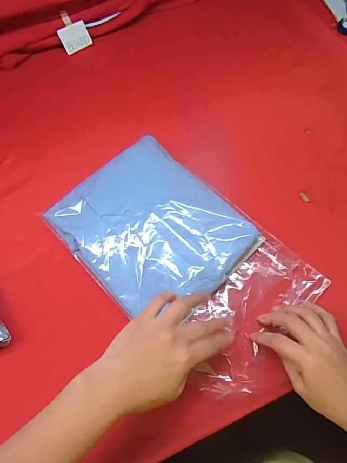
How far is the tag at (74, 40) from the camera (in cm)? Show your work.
Edges: (61, 43), (88, 30)
Real size: about 5.6 cm
Apparent size = sqrt((88 - 61)^2 + (43 - 30)^2) = 30 px
Focal length: about 320 px
Distance = focal length * real size / apparent size = 320 * 5.6 / 30 = 59.7 cm
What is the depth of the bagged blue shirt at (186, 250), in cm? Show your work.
Edges: (45, 211), (259, 383)
Real size: about 37.1 cm
Apparent size = sqrt((259 - 45)^2 + (383 - 211)^2) = 275 px
Distance = focal length * real size / apparent size = 320 * 37.1 / 275 = 43.2 cm
